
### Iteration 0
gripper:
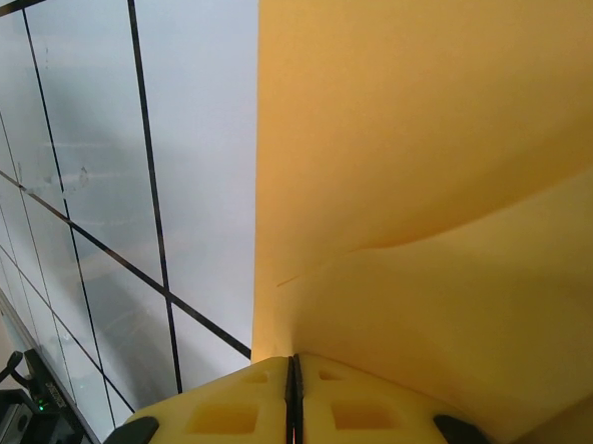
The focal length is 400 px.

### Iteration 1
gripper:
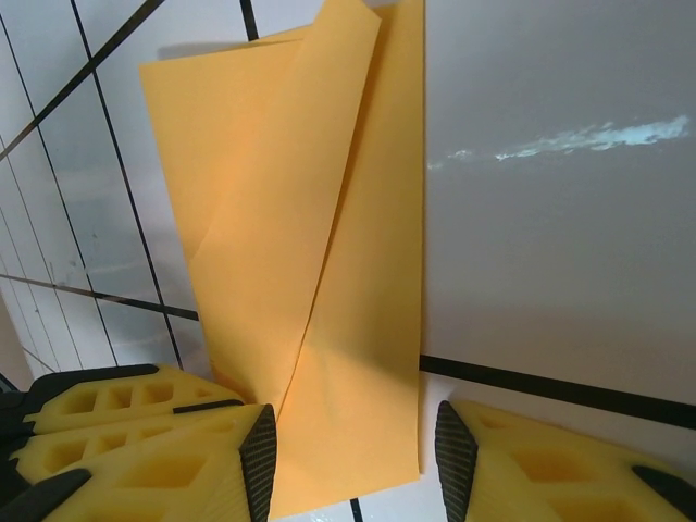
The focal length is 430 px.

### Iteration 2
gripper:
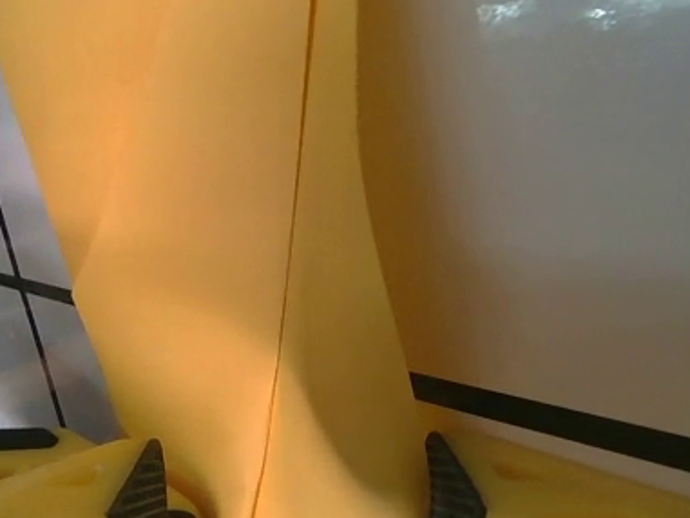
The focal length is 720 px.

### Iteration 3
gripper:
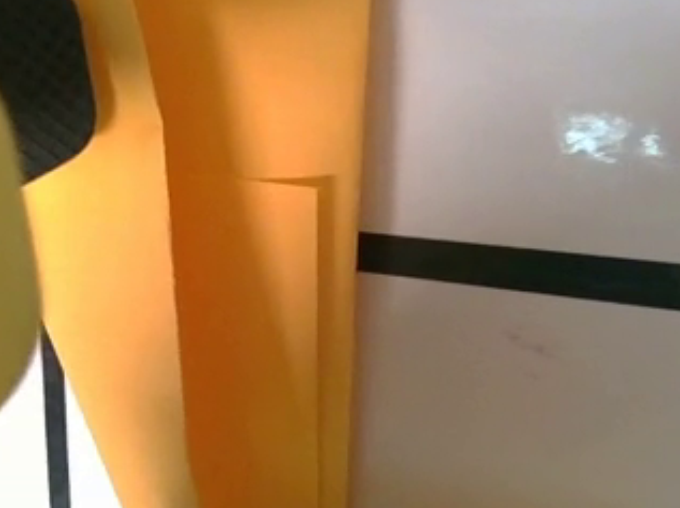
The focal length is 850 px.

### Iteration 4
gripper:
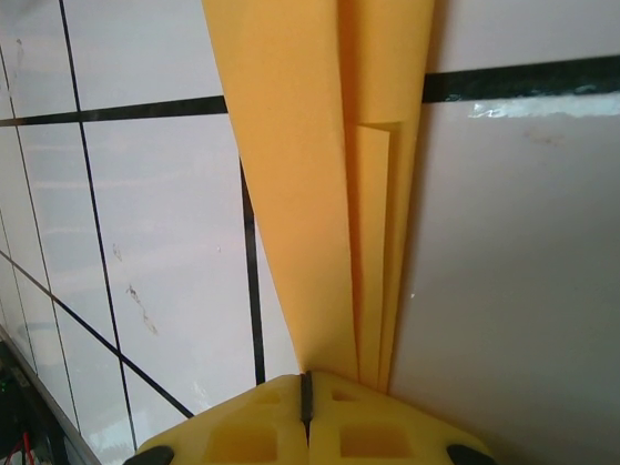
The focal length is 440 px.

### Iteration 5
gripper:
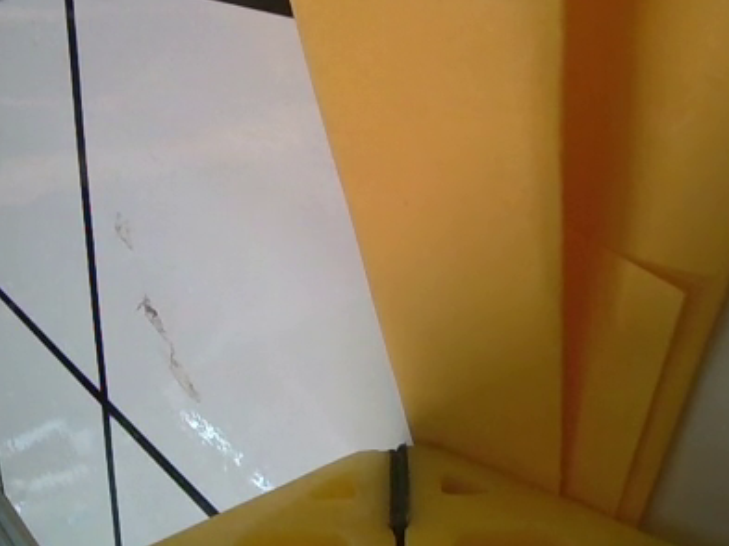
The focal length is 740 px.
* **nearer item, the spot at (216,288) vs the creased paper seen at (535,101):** the creased paper seen at (535,101)
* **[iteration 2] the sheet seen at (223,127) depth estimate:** 0.10 meters
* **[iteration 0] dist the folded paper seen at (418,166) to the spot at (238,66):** 0.04 meters
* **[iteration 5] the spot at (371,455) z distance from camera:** 0.09 meters
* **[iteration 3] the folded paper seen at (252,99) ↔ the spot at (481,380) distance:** 0.03 meters
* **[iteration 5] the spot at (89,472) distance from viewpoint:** 0.20 meters
